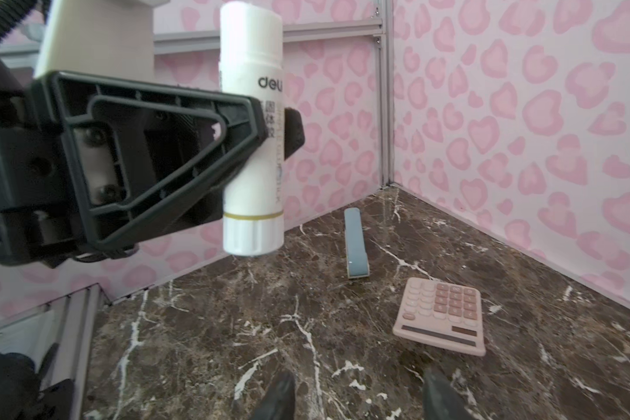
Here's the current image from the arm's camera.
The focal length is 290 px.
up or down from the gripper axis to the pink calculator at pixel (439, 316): down
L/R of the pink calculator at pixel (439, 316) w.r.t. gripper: right
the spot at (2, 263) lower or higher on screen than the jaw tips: higher
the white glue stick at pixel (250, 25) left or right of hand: left
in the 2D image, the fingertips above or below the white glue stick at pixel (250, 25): below
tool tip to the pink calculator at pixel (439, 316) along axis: 25.1 cm
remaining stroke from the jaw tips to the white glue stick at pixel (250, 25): 6.1 cm
